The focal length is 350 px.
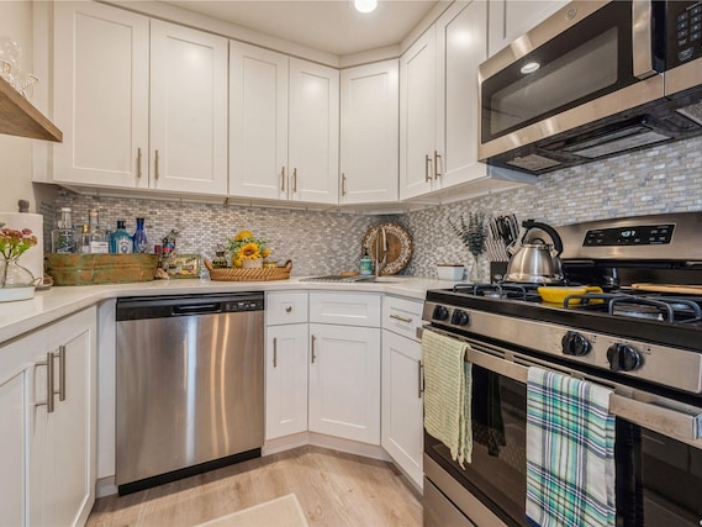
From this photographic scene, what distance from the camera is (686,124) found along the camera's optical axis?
1.08 m

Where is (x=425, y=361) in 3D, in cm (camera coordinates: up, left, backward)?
(-37, -28, -133)

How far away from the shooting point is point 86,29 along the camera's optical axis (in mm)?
1795

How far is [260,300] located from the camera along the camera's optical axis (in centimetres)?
185

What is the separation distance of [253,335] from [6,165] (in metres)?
1.29

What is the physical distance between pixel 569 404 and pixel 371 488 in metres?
1.21

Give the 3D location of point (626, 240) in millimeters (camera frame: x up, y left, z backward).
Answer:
(84, -985, -1270)

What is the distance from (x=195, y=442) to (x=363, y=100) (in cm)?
222

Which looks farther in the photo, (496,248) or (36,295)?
(496,248)

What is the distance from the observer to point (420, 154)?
2.06 m

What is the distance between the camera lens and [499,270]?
1.74m

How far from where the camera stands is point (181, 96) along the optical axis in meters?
2.00

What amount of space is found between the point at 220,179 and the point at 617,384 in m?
2.04

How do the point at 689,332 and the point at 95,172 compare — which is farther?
the point at 95,172

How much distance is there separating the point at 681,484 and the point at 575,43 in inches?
48.6

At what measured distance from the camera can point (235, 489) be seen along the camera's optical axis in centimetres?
166

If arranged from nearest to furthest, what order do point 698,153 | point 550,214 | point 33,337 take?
point 33,337 → point 698,153 → point 550,214

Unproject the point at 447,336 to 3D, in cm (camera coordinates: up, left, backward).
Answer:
(-26, -34, -124)

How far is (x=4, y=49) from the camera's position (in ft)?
4.20

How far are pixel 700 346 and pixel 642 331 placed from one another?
0.30ft

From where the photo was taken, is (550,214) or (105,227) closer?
(550,214)

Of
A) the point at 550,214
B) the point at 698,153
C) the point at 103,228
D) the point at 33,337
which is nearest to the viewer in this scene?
the point at 33,337

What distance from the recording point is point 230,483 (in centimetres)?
171
